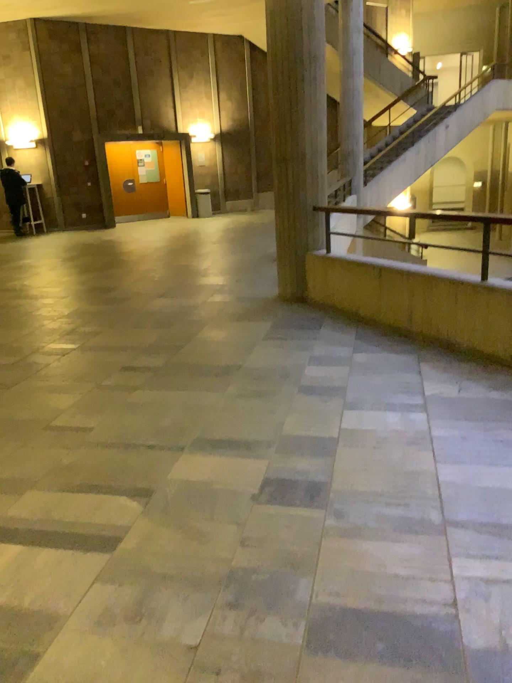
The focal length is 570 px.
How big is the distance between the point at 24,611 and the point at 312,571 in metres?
0.96

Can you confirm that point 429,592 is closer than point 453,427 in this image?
Yes

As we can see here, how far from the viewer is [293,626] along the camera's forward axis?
1.73 m

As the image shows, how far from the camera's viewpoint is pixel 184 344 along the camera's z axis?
14.8ft

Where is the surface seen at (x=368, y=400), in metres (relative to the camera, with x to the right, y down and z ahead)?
(0.66, 0.39, 3.32)

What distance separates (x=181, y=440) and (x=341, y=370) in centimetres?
131

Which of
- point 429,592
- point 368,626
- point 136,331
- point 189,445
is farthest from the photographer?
point 136,331

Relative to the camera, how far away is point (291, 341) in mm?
4492

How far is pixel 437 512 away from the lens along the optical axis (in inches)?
87.9

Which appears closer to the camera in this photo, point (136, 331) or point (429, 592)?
point (429, 592)

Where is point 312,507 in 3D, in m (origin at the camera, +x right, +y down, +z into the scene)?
(0.24, 0.71, 2.34)

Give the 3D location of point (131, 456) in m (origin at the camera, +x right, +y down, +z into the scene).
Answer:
(-0.62, 0.61, 2.85)

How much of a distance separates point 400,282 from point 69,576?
3322 millimetres

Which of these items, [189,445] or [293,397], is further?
[293,397]

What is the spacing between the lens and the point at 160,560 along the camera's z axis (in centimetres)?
207

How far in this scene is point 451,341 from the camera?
409 centimetres

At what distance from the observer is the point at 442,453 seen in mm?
2670

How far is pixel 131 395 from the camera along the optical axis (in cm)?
360

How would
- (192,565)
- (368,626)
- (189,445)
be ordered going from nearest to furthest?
(368,626) < (192,565) < (189,445)

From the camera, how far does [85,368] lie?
4.11 meters

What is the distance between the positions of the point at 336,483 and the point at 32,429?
5.82 feet

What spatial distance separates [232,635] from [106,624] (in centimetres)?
40

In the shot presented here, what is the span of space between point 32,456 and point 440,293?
2916 mm
